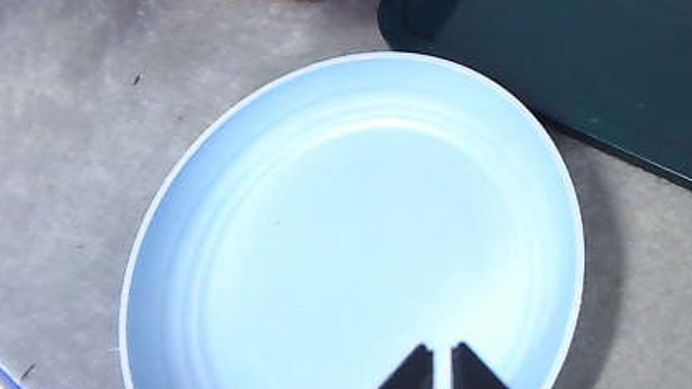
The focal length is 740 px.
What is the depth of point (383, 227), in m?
0.328
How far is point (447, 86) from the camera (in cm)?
32.1
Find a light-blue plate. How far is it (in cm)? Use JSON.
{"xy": [376, 206], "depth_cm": 33.3}
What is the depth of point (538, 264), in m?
0.299
